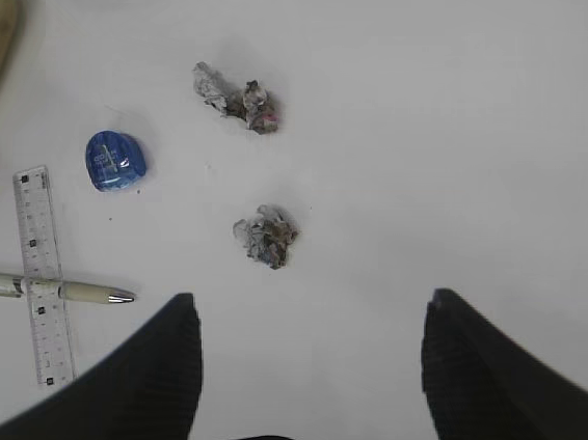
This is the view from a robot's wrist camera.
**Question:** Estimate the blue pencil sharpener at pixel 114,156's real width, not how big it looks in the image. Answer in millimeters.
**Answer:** roughly 39 millimeters

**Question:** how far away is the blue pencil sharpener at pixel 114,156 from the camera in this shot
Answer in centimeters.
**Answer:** The camera is 36.0 centimeters from the blue pencil sharpener at pixel 114,156.

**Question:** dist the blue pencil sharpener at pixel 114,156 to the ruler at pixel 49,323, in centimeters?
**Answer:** Roughly 13.5 centimeters in a straight line.

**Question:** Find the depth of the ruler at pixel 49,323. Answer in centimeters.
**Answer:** 37.8 centimeters, roughly.

